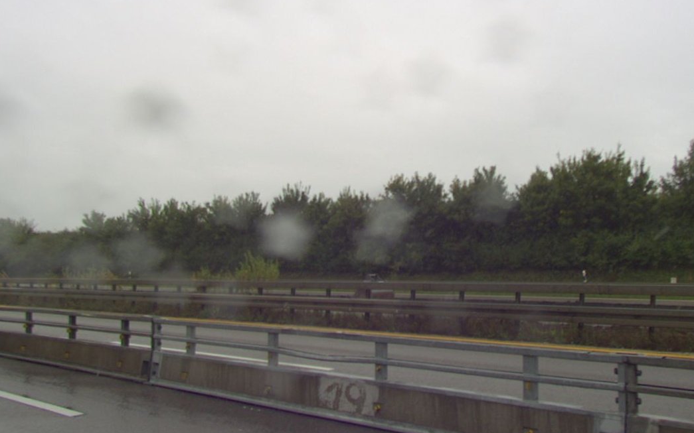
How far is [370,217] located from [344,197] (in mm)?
4484

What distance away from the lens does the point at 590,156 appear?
37717 millimetres

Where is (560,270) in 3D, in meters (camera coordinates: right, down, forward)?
(12.50, 3.08, 38.66)

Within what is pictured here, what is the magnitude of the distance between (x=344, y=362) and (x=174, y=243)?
2188 inches

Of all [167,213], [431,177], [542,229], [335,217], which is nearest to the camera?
[542,229]

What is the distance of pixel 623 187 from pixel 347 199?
71.4 feet

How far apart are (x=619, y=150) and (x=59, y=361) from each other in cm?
3654

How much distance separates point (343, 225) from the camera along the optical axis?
5058 cm

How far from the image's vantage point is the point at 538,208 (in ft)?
134

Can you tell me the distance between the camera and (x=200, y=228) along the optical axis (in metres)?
64.9

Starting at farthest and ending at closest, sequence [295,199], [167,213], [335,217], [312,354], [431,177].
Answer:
[167,213] > [295,199] > [335,217] > [431,177] > [312,354]

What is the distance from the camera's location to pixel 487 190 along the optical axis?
141 feet

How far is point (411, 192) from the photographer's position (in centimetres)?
4903

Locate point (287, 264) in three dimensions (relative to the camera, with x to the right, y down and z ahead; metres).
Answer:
(-4.84, 3.91, 54.27)

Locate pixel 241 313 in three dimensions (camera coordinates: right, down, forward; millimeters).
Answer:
(-3136, 2815, 19547)

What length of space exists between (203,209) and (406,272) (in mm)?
24144

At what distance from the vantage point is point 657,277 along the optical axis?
115 ft

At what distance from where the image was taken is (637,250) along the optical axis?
116ft

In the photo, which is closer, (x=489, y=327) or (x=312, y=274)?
(x=489, y=327)

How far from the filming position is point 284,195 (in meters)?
55.8

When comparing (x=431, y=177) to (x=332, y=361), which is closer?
(x=332, y=361)

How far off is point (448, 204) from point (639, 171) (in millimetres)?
14022

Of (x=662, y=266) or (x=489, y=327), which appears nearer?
(x=489, y=327)
